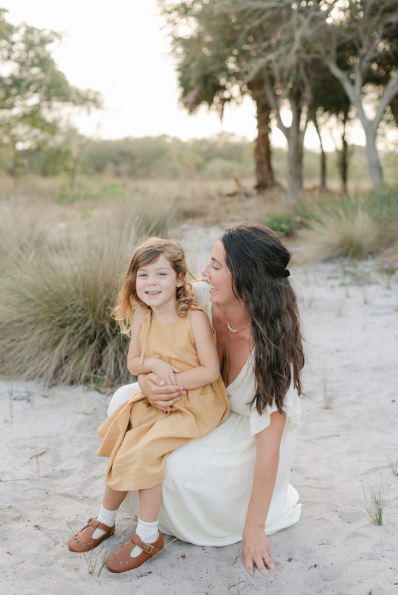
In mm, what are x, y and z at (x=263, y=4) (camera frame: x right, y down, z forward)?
(1103, -5036, 8969)

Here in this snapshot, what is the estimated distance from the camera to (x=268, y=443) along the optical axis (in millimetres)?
2037

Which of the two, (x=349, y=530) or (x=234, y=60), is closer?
(x=349, y=530)

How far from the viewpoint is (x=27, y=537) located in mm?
2234

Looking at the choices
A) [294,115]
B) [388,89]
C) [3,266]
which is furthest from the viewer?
[294,115]

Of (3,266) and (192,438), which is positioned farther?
(3,266)

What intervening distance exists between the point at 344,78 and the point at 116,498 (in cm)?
976

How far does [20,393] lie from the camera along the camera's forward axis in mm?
3768

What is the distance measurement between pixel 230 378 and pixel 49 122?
18529mm

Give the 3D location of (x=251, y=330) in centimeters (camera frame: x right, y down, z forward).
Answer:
(21, 13, 213)

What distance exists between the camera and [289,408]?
2.08 meters

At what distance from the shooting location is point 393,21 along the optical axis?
984 cm

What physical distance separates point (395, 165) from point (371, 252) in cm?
1290

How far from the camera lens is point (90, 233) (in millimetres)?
4664

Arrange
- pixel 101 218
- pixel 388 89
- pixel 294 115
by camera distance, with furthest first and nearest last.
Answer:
pixel 294 115
pixel 388 89
pixel 101 218

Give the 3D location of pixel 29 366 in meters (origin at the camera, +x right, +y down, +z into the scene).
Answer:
(-1.28, 0.52, 3.97)

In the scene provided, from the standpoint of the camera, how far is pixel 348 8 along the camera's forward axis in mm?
9727

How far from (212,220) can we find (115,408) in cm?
802

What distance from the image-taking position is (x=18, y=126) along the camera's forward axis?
18219 mm

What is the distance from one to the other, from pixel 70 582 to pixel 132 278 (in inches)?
47.7

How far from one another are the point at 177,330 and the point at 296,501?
0.99 metres

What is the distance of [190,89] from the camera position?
42.4 ft
